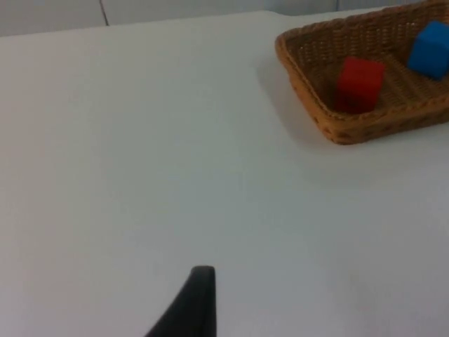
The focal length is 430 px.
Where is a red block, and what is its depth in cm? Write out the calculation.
Position in the image: (359, 84)
Edges: (337, 82), (379, 90)
Apparent size = sqrt((379 - 337)^2 + (90 - 82)^2) = 43 px
True size ≈ 4.9 cm
Distance from the camera = focal length * true size / apparent size = 430 * 4.9 / 43 = 49.0 cm
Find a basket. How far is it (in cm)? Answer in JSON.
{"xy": [312, 52], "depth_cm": 60.0}
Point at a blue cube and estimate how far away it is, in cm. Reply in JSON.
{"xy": [429, 56], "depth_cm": 57.2}
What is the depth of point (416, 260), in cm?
43.1
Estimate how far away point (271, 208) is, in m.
0.475
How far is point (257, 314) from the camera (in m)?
0.398
